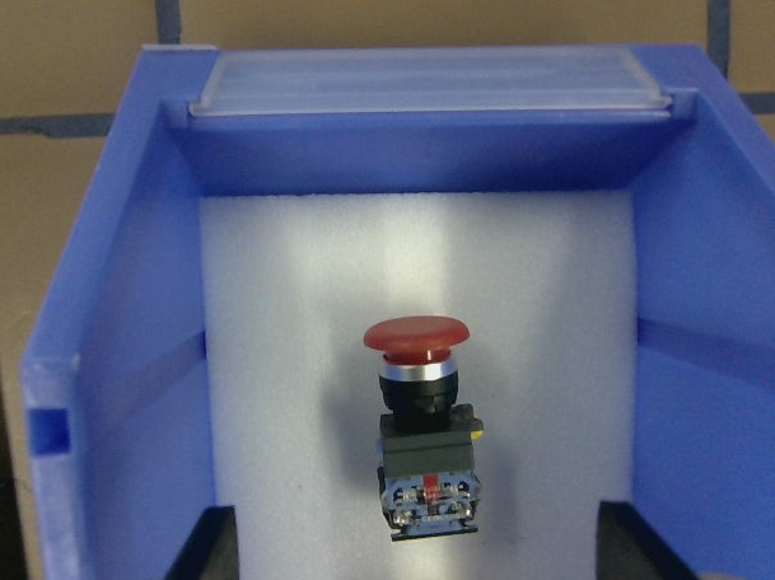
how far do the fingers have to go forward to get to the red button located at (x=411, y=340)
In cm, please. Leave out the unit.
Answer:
5
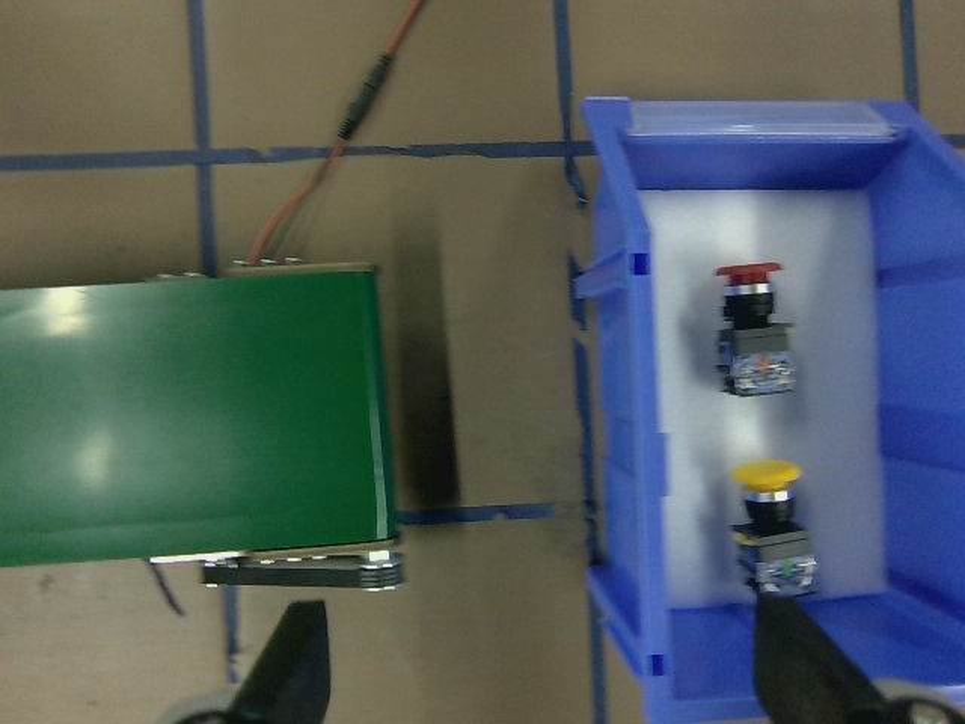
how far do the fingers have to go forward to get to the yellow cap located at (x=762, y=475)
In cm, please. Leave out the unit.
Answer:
25
